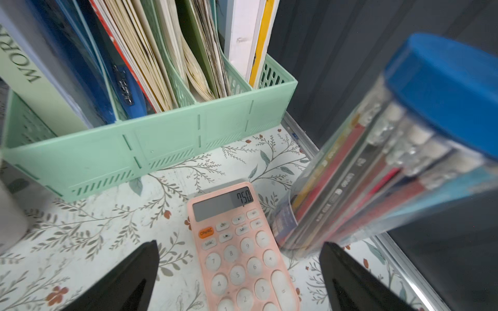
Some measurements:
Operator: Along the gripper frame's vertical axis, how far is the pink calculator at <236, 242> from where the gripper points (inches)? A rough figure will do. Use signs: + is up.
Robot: -4
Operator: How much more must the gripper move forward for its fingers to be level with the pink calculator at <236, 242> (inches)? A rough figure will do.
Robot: 3
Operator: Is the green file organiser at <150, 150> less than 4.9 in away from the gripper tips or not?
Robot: no
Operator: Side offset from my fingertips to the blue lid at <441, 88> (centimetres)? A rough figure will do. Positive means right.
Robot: +7
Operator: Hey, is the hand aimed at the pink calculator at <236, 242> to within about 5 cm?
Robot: no
